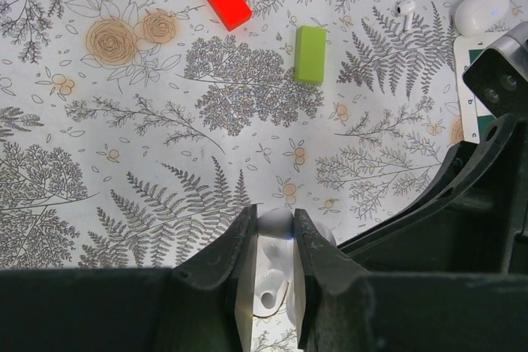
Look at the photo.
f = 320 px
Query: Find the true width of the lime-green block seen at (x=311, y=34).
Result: roughly 2.7 centimeters
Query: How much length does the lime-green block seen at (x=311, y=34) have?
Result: roughly 5.2 centimeters
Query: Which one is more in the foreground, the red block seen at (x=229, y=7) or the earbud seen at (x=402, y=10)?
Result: the red block
